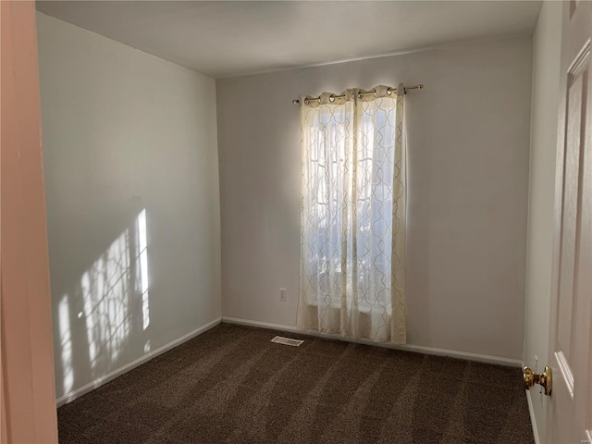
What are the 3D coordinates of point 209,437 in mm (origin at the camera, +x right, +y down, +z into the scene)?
(-486, 1213, 2328)

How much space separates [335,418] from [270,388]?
0.56 metres

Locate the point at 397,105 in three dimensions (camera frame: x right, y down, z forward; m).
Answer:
(0.81, -0.92, 3.30)

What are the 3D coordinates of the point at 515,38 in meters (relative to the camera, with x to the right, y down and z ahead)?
(1.59, -1.33, 3.00)

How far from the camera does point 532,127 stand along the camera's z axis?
2932mm

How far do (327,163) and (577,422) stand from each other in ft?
9.81

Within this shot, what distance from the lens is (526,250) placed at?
308 centimetres

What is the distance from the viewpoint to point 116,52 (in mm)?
3012

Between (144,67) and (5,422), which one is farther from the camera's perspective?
(144,67)

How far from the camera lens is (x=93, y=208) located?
288 centimetres

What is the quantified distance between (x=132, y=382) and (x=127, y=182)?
4.82 feet

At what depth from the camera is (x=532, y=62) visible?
9.71ft

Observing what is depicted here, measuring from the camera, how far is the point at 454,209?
3.26 metres

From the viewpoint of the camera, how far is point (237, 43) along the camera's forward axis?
3.07 meters

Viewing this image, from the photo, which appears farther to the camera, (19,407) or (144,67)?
(144,67)

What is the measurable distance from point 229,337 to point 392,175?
209 cm

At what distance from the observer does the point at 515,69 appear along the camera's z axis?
3016 mm

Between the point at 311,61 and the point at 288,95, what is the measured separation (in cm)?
39

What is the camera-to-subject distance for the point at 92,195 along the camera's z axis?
2863mm

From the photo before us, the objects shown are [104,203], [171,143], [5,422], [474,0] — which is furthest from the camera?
[171,143]

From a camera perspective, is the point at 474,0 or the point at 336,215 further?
the point at 336,215

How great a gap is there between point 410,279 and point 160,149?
234cm

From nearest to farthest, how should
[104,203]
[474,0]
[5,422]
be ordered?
[5,422]
[474,0]
[104,203]
